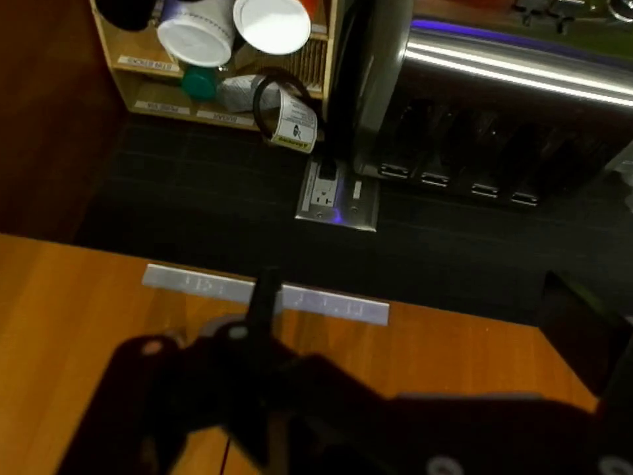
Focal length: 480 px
- point (14, 227) distance from viewpoint: 52.6 centimetres.
- est. distance point (14, 227) to point (528, 61): 56.0 centimetres.
- distance camera to point (227, 100): 64.9 centimetres.
- line length point (18, 183) to point (227, 100): 26.8 centimetres.
- point (248, 86) camera range: 62.0 centimetres.
- measured depth of point (593, 404): 28.3 centimetres.
- distance point (148, 325) to point (593, 404): 27.0 centimetres.
- depth at point (148, 325): 29.9 centimetres.
